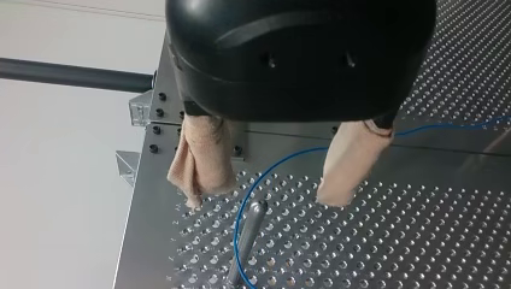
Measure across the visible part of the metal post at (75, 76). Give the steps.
True size: about 2.8 cm
Edges: (74, 86), (76, 67)
Size in pixels = sqrt((76 - 74)^2 + (86 - 67)^2) = 19 px
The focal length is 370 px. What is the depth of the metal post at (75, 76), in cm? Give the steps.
Distance from the camera = focal length * true size / size in pixels = 370 * 2.8 / 19 = 54.5 cm
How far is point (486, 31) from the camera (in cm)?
77.6
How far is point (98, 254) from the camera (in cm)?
78.7
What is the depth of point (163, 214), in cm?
39.9
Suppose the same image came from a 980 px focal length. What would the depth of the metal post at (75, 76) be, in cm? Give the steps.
Distance from the camera = focal length * true size / size in pixels = 980 * 2.8 / 19 = 144.4 cm
